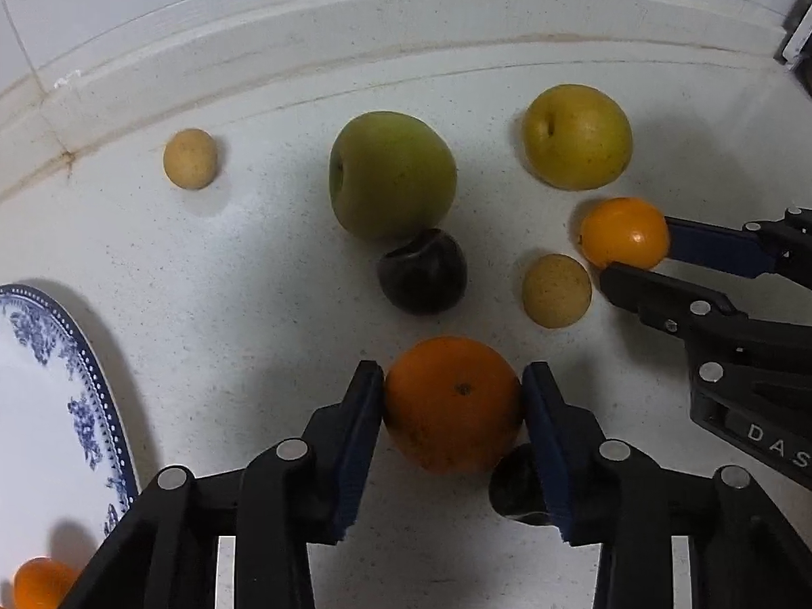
Operator: After a quarter turn clockwise, is the dark plum below or above the yellow pear located at 578,137?
Robot: Above.
Operator: Which sits closer to the frame's right border: the yellow pear located at 578,137 or the large orange located at 452,404?
Robot: The yellow pear.
Operator: Dragging both straight at the camera, does the yellow pear located at 578,137 reach it before the large orange located at 452,404?
Robot: No.
